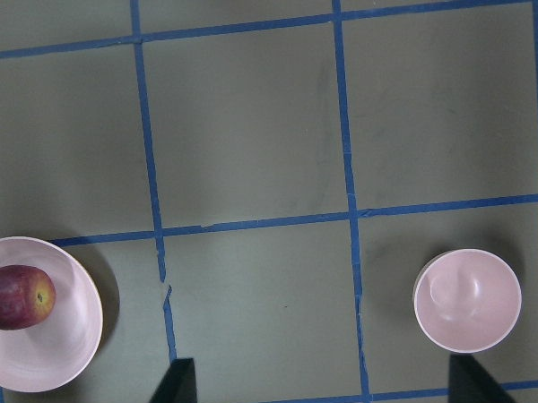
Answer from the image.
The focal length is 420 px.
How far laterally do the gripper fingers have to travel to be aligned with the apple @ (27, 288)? left 12.0 in
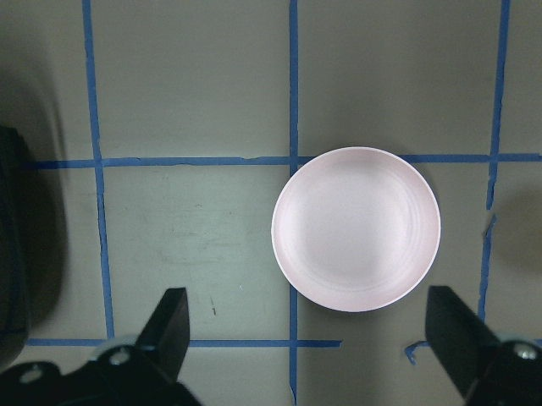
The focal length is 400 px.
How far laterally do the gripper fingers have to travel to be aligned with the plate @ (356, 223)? right 3.0 in
